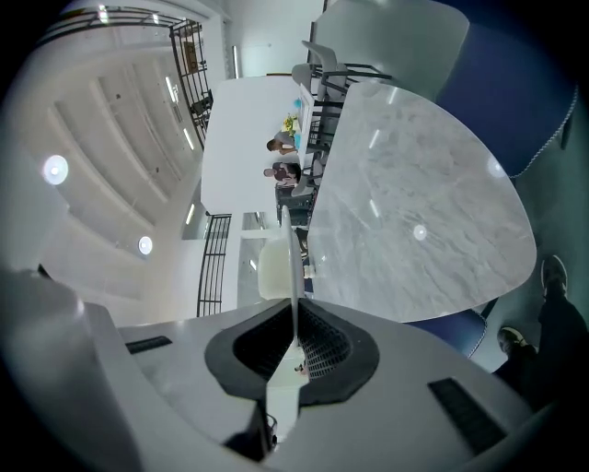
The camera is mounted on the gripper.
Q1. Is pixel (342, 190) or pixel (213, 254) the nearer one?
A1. Pixel (342, 190).

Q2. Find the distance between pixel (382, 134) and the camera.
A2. 0.25 m.

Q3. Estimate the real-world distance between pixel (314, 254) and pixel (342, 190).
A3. 0.63 m.

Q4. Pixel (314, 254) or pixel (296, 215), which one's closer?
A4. Pixel (314, 254).

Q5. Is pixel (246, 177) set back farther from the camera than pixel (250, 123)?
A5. Yes.

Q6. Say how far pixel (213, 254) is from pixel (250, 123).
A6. 4.07 m.

